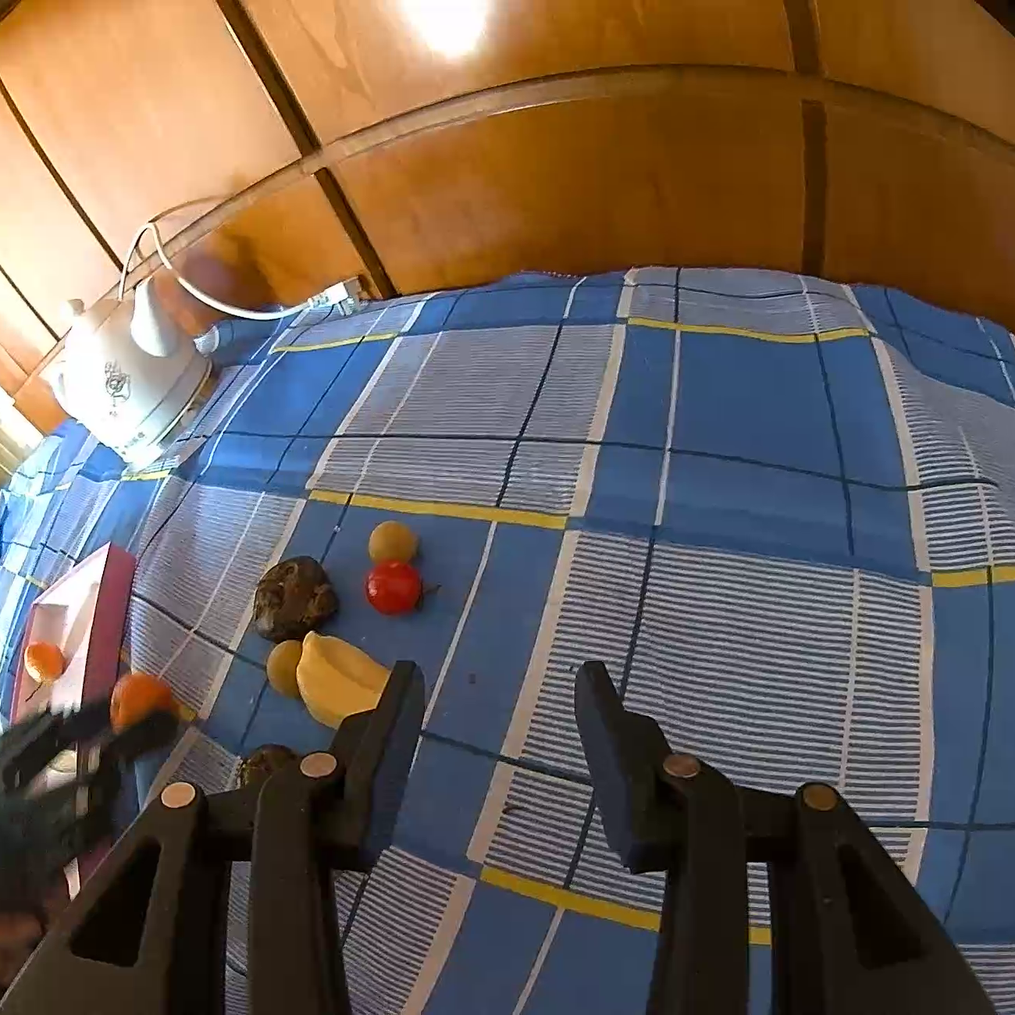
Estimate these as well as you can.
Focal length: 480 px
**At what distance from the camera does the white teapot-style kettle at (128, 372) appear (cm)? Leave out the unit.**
33.7

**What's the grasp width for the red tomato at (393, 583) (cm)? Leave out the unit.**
2.7

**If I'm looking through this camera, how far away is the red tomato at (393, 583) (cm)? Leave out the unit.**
21.6

